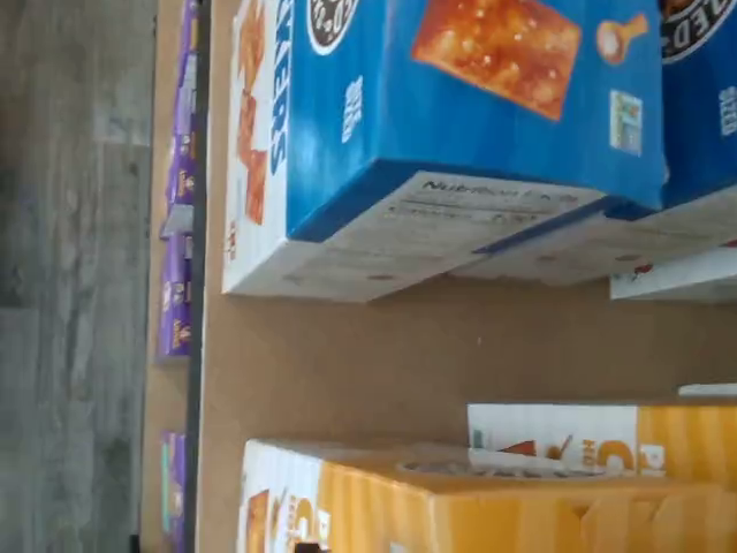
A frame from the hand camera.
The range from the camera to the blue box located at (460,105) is fourteen centimetres.
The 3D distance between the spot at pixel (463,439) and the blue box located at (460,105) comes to twenty-five centimetres.
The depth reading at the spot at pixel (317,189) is eighteen centimetres.
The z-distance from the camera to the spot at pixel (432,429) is thirty-six centimetres.
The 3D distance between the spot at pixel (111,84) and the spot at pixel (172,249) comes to forty centimetres.
